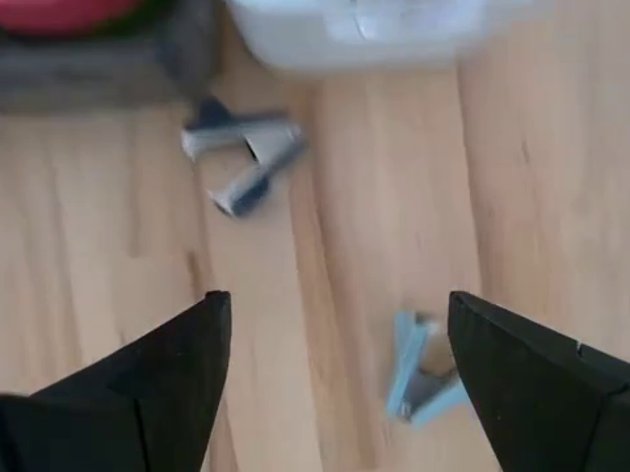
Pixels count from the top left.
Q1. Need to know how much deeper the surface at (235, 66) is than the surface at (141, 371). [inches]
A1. 5.8 inches

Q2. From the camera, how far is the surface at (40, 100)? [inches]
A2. 7.3 inches

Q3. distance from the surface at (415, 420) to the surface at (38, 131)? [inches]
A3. 9.3 inches

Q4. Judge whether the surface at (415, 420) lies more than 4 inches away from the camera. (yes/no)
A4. Yes

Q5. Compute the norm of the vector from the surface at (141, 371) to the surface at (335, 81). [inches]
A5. 7.3 inches

